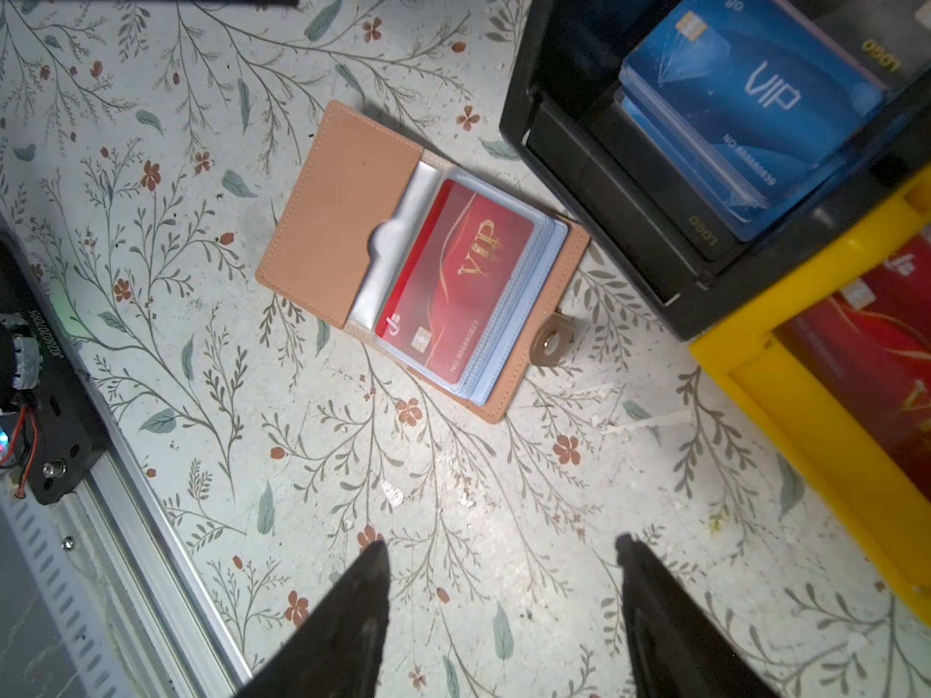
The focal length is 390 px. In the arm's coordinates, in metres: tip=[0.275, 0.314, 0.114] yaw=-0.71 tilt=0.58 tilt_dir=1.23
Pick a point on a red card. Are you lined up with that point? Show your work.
Red card: at (472, 238)
Where the gripper would land: (562, 468)
Error right in the image ≈ -0.044 m
Error up in the image ≈ 0.108 m
Image right, in the arm's axes = (cos(yaw), sin(yaw)) = (cos(-0.71), sin(-0.71)) = (0.758, -0.652)
Image up, in the arm's axes = (-sin(yaw), cos(yaw)) = (0.652, 0.758)
Move = error right * image right + error up * image up = -0.044 * (0.758, -0.652) + 0.108 * (0.652, 0.758) = (0.037, 0.111) m
New position = tip + move = (0.275, 0.314) + (0.037, 0.111) = (0.312, 0.425) m
Distance to move = sqrt(0.037^2 + 0.111^2) = 0.117 m
Lined up (within 0.02 m)? 0.117 >= 0.02, so no
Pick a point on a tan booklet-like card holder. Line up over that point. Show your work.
Tan booklet-like card holder: at (363, 161)
Where the gripper would land: (562, 468)
Error right in the image ≈ -0.108 m
Error up in the image ≈ 0.153 m
Image right, in the arm's axes = (cos(yaw), sin(yaw)) = (cos(-0.71), sin(-0.71)) = (0.758, -0.652)
Image up, in the arm's axes = (-sin(yaw), cos(yaw)) = (0.652, 0.758)
Move = error right * image right + error up * image up = -0.108 * (0.758, -0.652) + 0.153 * (0.652, 0.758) = (0.018, 0.186) m
New position = tip + move = (0.275, 0.314) + (0.018, 0.186) = (0.293, 0.500) m
Distance to move = sqrt(0.018^2 + 0.186^2) = 0.187 m
Lined up to begin with (within 0.02 m)? 0.187 >= 0.02, so no
